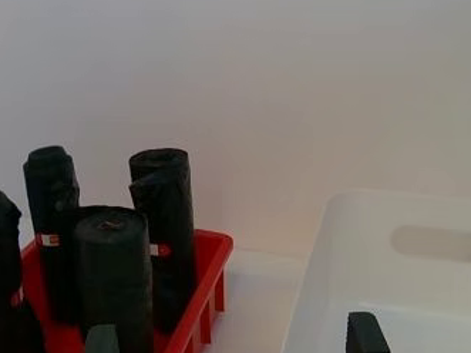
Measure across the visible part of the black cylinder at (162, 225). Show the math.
Real size ≈ 15.8 cm
Edge pixels: (158, 150), (169, 332)
Size in pixels = √((169 − 158)² + (332 − 150)²) = 182 px
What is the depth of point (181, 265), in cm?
46.2
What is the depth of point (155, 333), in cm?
48.5
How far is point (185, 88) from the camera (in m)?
0.576
